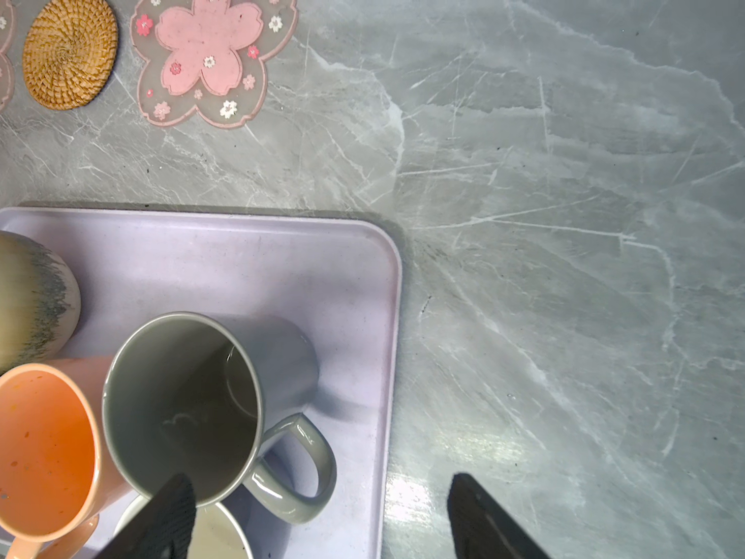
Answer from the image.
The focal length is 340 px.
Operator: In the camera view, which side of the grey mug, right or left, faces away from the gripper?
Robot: Left
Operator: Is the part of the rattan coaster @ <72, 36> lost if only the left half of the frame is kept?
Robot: No
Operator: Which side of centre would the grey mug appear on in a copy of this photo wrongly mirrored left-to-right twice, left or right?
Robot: Left
